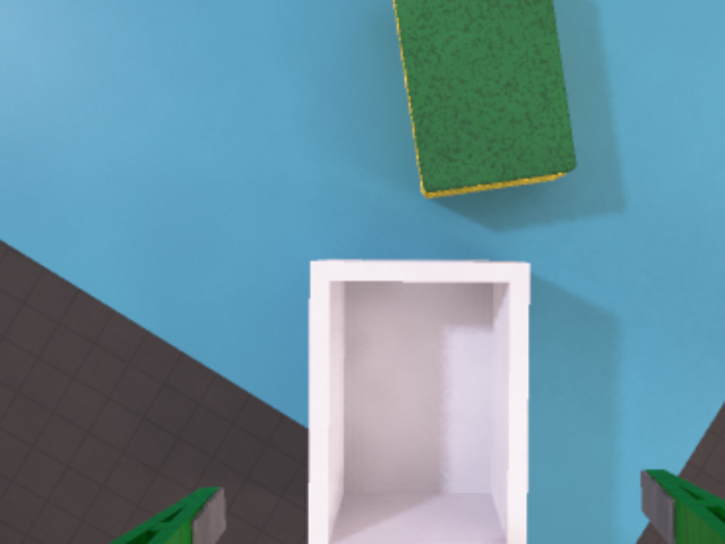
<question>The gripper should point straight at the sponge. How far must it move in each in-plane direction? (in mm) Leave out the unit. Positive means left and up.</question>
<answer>[-21, 132]</answer>
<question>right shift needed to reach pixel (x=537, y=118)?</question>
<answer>yep</answer>
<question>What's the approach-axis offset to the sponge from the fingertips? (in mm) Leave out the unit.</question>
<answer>98</answer>
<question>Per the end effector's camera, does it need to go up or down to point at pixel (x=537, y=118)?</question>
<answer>up</answer>
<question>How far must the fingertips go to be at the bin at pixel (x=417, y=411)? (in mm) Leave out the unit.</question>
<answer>127</answer>
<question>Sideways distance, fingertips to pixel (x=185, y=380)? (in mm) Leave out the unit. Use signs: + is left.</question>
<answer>110</answer>
